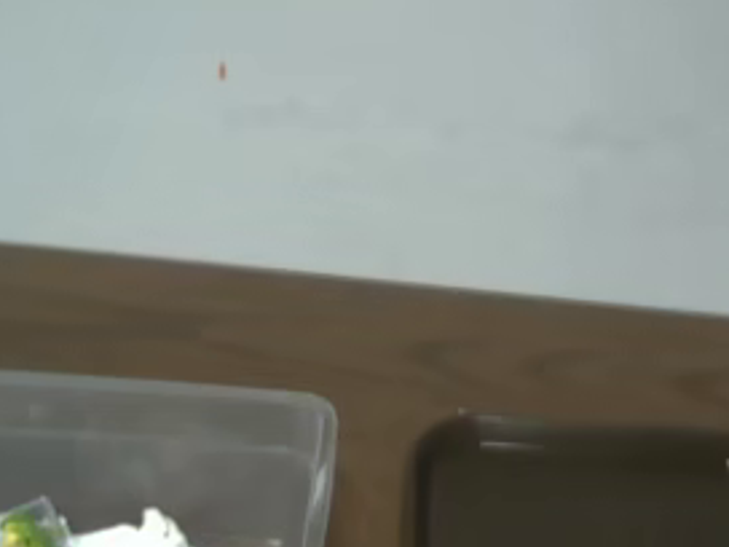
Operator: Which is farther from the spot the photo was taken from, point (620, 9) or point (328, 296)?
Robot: Point (328, 296).
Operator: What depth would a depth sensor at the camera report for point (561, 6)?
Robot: Approx. 613mm.
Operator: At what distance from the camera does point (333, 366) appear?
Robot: Approx. 625mm.
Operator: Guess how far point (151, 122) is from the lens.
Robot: Approx. 695mm.
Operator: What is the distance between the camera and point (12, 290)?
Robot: Approx. 699mm.
